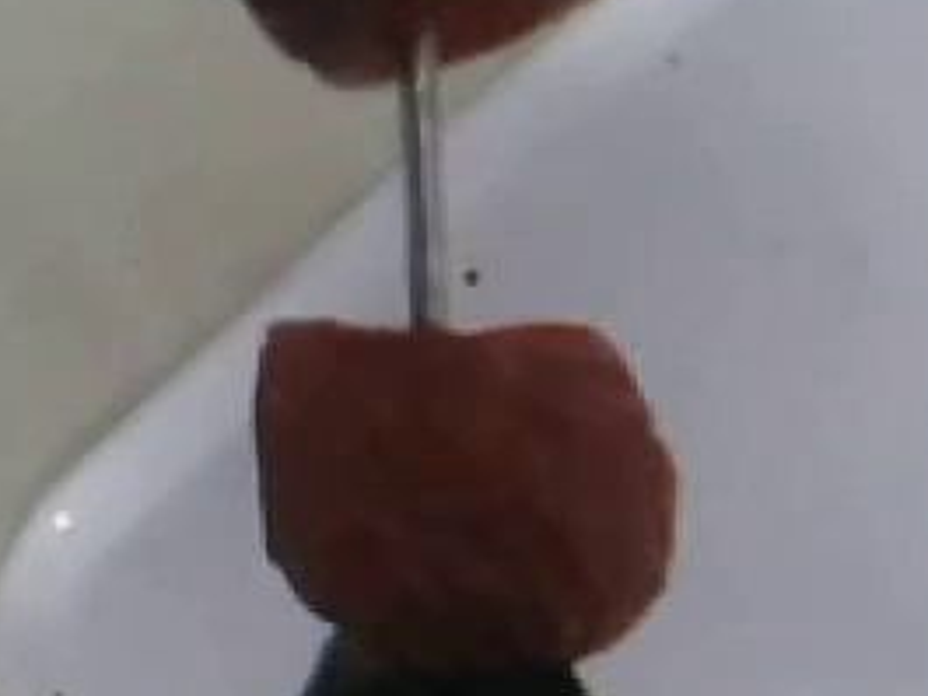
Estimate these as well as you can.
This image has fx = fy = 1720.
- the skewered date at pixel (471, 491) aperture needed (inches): 1.0
